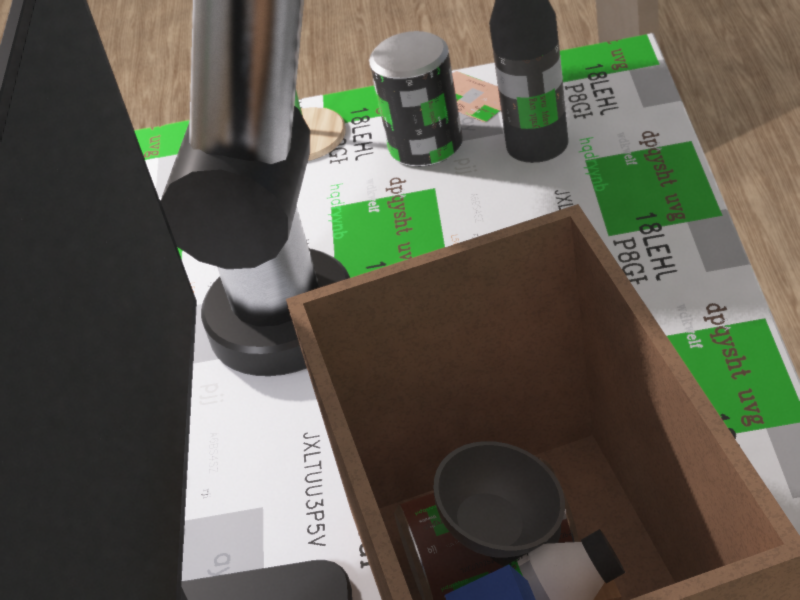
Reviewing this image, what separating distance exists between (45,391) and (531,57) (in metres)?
0.689

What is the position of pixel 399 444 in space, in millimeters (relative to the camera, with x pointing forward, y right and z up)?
(964, 0, -103)

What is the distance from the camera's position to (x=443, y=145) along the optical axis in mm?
1284

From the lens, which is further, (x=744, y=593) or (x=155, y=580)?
(x=155, y=580)

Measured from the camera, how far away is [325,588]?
0.949 meters

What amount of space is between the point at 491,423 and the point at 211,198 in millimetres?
266

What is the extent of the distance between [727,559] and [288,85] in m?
0.453

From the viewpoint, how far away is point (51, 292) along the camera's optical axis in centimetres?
65.5

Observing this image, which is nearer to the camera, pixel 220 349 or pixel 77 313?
pixel 77 313

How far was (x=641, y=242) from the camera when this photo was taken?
1.171 meters

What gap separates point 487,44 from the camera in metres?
2.697

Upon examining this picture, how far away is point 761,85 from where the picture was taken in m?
2.452

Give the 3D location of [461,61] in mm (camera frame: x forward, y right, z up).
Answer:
(2669, 122, 471)

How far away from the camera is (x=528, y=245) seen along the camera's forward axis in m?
0.879

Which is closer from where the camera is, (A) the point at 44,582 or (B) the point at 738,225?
(A) the point at 44,582

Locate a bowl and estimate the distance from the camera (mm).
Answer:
(498, 499), 867 mm

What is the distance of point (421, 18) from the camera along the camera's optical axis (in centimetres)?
280.9

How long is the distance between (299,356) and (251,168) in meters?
0.185
